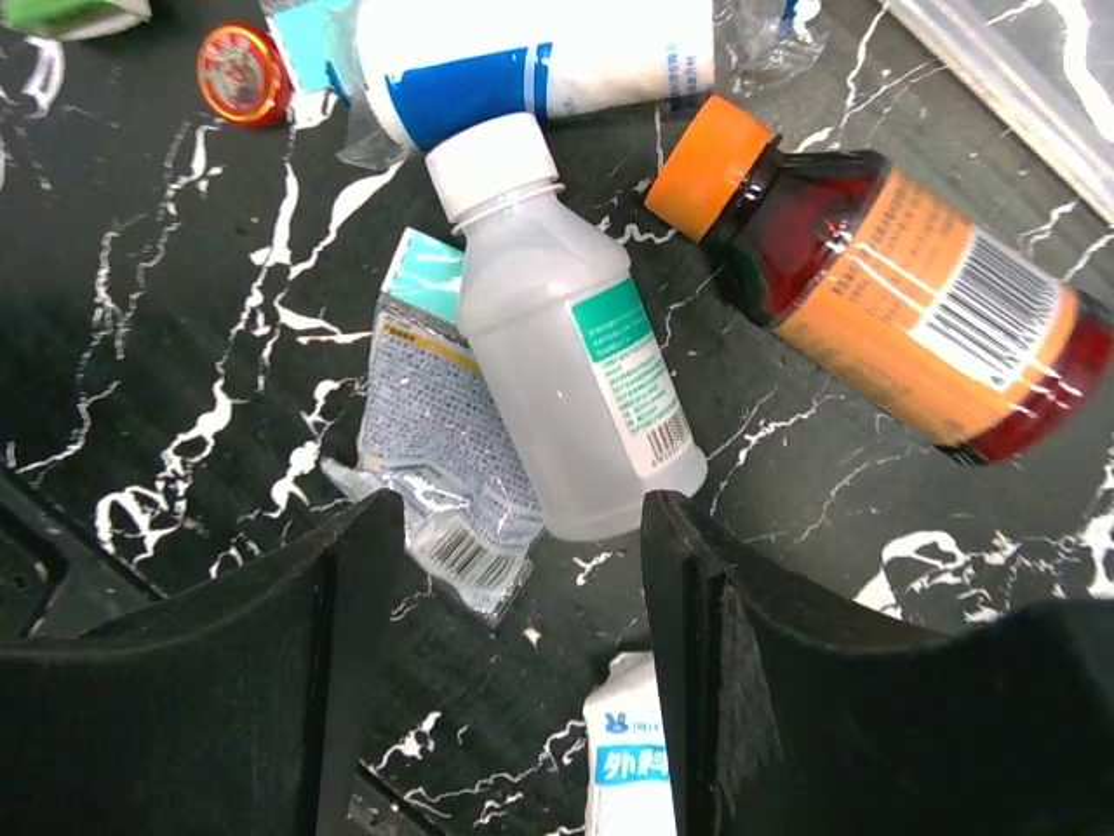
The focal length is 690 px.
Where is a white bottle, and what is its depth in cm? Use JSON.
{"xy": [550, 317], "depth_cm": 15.4}
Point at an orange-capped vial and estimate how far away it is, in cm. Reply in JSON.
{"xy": [845, 256], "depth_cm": 13.6}
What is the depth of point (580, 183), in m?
0.184
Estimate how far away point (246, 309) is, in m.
0.215
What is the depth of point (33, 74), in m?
0.205
